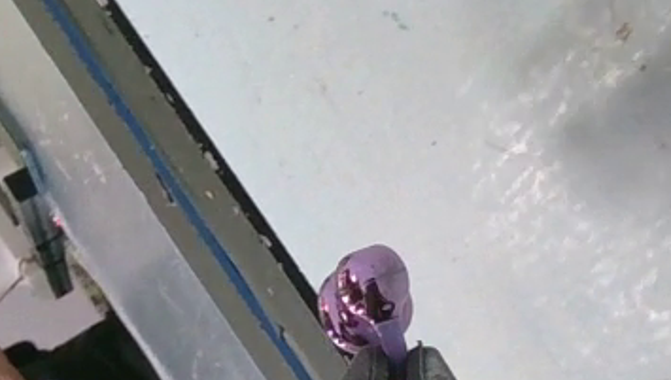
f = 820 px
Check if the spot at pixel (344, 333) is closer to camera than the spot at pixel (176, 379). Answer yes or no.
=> yes
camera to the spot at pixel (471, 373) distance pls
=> 22.0 cm
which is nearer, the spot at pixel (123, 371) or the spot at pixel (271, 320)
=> the spot at pixel (271, 320)
